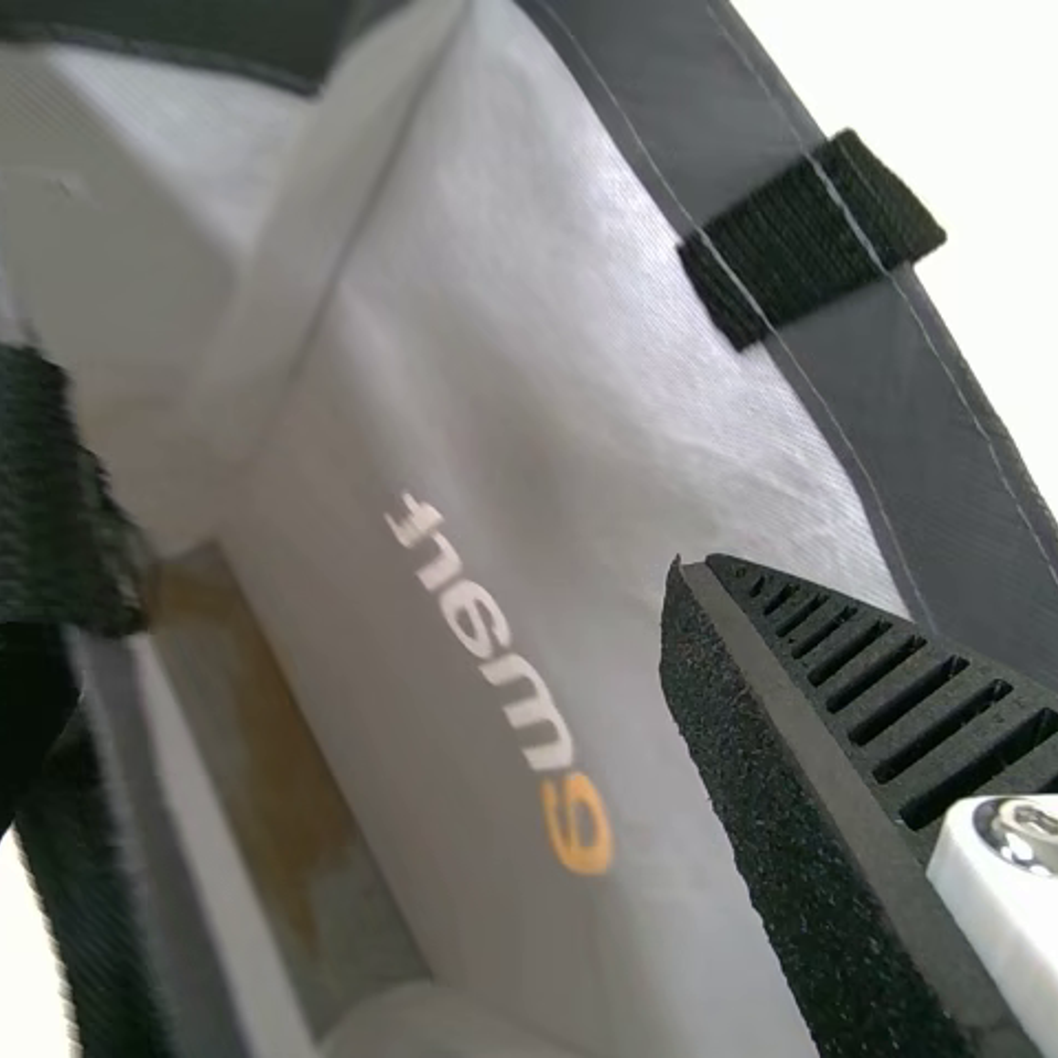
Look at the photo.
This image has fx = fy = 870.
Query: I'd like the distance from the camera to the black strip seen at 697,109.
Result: Approximately 16.6 cm
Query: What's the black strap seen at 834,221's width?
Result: Approximately 2.5 cm
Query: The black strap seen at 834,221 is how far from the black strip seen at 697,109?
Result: Approximately 3.5 cm
